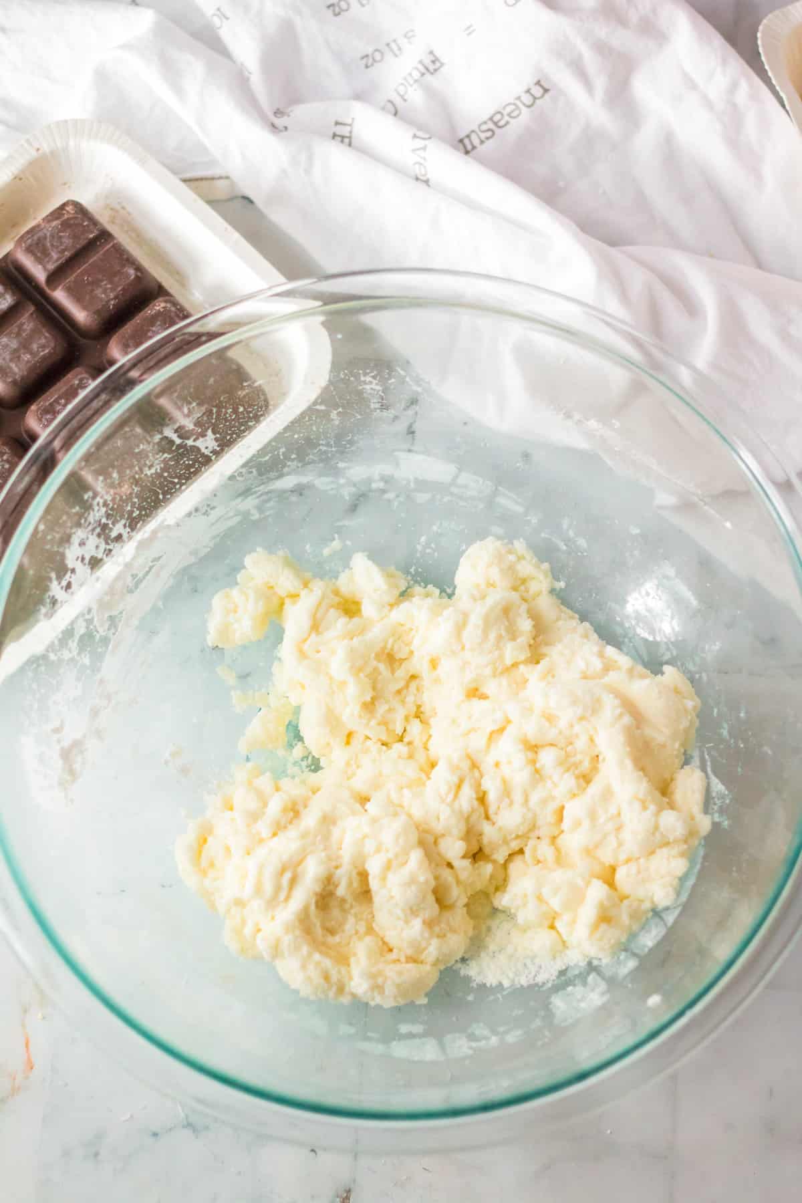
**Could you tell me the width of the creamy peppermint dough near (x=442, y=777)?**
about 158 mm

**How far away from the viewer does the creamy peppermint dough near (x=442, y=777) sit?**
about 500 mm

